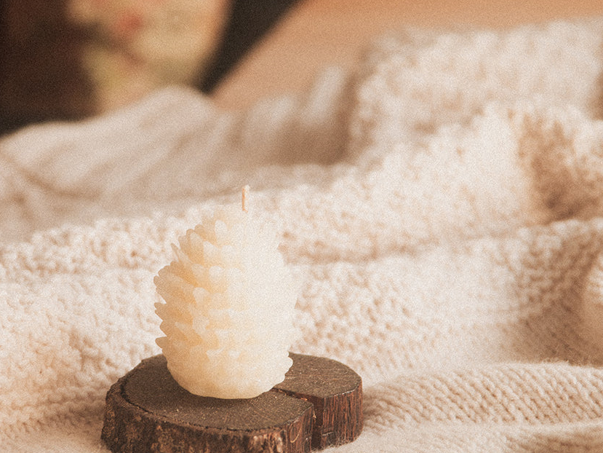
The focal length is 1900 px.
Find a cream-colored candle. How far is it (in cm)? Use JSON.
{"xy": [226, 308], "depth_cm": 76.7}
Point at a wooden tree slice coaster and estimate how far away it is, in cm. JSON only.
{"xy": [233, 424], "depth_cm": 76.2}
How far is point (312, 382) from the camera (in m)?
0.801
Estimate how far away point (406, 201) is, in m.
0.963
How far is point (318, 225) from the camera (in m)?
0.935
